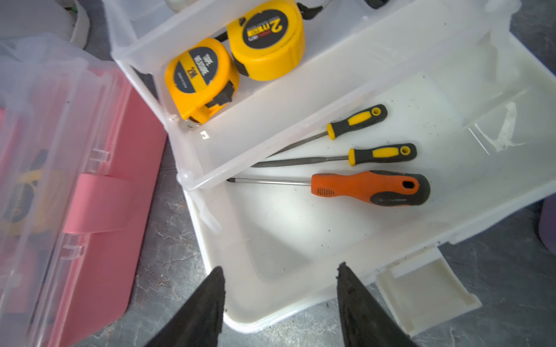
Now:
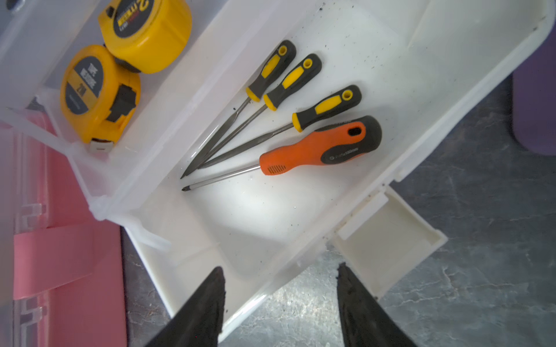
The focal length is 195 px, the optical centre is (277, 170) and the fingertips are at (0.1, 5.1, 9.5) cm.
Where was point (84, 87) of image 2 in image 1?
[196, 71]
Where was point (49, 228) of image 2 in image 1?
[107, 176]
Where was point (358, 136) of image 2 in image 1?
[411, 189]
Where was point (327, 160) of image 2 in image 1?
[375, 201]
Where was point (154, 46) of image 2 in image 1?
[274, 63]
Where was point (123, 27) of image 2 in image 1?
[252, 38]
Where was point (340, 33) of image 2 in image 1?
[407, 94]
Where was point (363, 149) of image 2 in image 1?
[410, 202]
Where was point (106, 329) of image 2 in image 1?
[116, 285]
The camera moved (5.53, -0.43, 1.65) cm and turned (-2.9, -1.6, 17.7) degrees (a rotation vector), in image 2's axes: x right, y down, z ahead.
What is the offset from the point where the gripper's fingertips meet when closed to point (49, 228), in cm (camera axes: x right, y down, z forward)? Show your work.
Match in image 1: (107, 176)
Lens distortion: small
Corrected for the turn = (107, 176) rotated by (2.9, 1.6, -17.7) degrees = (125, 215)
Disparity in x = 125 − 49 = 76 px
Pixels from centre = 125 − 277 = -152 px
Depth = (focal length × move right − pixels from centre × move ahead) ÷ disparity = (195 × 5.53 − (-152) × 1.65) ÷ 76 = (1078.35 − (-250.8)) ÷ 76 = 1329.15 ÷ 76 = 17.5 cm
Right of the camera ≈ -20.6 cm
Down from the camera ≈ 4.9 cm
From the fingertips = (right, down, depth) − fingertips = (-20.6, 4.9, 17.5) − (0.1, 5.1, 9.5) = (-20.7, -0.2, 8.0) cm
If I closed now, would that point be between the fingertips? no
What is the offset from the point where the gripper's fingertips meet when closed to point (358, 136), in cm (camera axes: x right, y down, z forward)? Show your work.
Match in image 1: (411, 189)
Lens distortion: small
Corrected for the turn = (411, 189) rotated by (2.9, 1.6, -17.7) degrees = (417, 136)
Disparity in x = 417 − 358 = 59 px
Pixels from centre = 417 − 277 = 140 px
Depth = (focal length × move right − pixels from centre × move ahead) ÷ disparity = (195 × 5.53 − 140 × 1.65) ÷ 59 = (1078.35 − 231) ÷ 59 = 847.35 ÷ 59 = 14.4 cm
Right of the camera ≈ 5.9 cm
Down from the camera ≈ -2.3 cm
From the fingertips = (right, down, depth) − fingertips = (5.9, -2.3, 14.4) − (0.1, 5.1, 9.5) = (5.8, -7.4, 4.9) cm
If I closed now, would that point be between the fingertips? no
